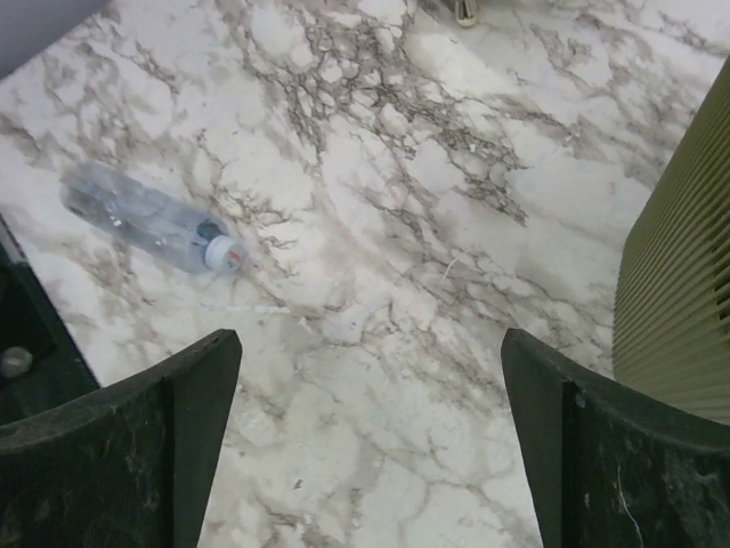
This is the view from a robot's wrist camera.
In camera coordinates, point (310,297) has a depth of 44.1 cm.
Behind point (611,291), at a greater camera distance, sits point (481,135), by 6.9 cm.
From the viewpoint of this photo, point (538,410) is 11.2 cm away.
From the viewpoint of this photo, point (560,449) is 9.7 cm away.
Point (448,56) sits 49.6 cm from the camera.
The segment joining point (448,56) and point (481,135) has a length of 10.0 cm.
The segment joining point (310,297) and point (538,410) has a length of 34.1 cm.
